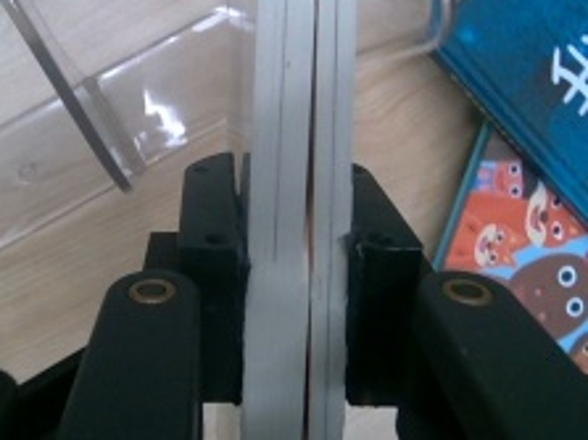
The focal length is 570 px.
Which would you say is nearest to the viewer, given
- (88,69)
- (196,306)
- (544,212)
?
(196,306)

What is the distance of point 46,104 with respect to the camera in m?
0.233

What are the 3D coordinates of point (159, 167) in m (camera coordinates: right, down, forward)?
(-0.060, -0.023, 0.250)

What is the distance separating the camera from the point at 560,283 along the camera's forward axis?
0.286 m

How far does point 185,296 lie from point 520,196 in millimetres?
231

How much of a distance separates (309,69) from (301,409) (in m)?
0.049

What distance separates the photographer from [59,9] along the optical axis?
0.749 feet

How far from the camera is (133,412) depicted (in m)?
0.055

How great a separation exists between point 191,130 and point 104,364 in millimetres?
200

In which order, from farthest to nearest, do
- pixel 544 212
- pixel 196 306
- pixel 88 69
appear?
pixel 544 212
pixel 88 69
pixel 196 306

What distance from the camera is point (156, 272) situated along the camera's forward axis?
0.256ft

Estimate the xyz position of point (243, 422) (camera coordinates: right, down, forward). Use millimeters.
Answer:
(-8, 29, 83)

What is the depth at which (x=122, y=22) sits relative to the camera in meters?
0.236

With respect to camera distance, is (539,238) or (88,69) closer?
(88,69)

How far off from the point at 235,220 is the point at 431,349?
0.033 meters

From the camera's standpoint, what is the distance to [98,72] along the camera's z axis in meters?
0.236

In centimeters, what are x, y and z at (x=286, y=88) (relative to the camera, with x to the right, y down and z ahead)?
(-0.1, -1.9, 8.2)

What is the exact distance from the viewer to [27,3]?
0.224 m

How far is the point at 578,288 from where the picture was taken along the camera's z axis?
0.948 feet

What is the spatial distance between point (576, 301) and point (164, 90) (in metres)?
0.215

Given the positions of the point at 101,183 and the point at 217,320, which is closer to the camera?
the point at 217,320

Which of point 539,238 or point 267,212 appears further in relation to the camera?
point 539,238

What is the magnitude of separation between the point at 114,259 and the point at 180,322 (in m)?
0.194
